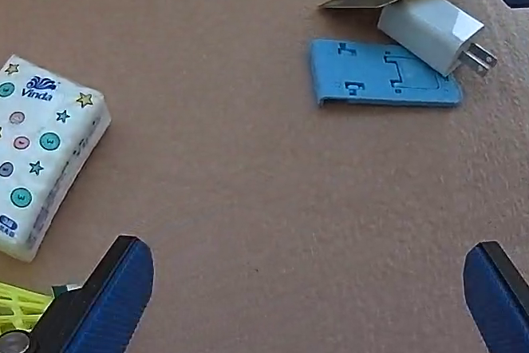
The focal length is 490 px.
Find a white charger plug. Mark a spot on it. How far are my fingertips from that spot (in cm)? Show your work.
Where the fingertips would meet: pixel (308, 237), depth ≈ 13.1 cm
White charger plug: pixel (428, 24), depth ≈ 23.7 cm
Forward = object depth − fingertip depth = 23.7 − 13.1 = 10.6 cm
Right of the fingertips ≈ 5.9 cm
Down from the fingertips ≈ -7.7 cm
Straight-line distance = √(forward² + right² + down²) = √(10.6² + 5.9² + (-7.7)²) = 14.4 cm
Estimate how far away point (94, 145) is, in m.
0.194
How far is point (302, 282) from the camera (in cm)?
18.6
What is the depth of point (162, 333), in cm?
16.5
